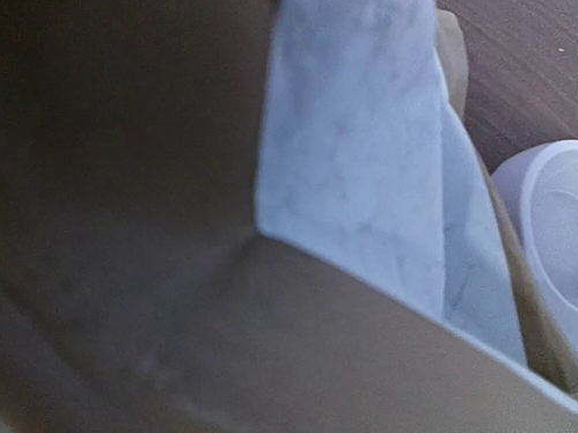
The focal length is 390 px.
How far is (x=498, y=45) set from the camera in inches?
13.02

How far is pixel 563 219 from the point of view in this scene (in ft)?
0.89

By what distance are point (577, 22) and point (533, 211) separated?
276 mm

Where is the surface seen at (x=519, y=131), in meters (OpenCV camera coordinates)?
(0.203, -0.076, 0.301)

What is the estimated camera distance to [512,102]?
0.31 m

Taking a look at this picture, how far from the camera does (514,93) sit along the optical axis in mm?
313

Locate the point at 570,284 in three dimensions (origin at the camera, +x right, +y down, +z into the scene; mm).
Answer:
(225, 50, 255)

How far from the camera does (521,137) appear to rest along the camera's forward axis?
0.981ft

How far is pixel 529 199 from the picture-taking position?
0.23m

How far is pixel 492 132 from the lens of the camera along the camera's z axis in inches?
11.89

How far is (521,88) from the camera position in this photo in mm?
314

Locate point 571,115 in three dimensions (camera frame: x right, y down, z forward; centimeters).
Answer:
(27.2, -10.0, 30.3)

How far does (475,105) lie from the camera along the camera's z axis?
12.25 inches

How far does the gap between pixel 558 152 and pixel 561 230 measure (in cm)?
6.9
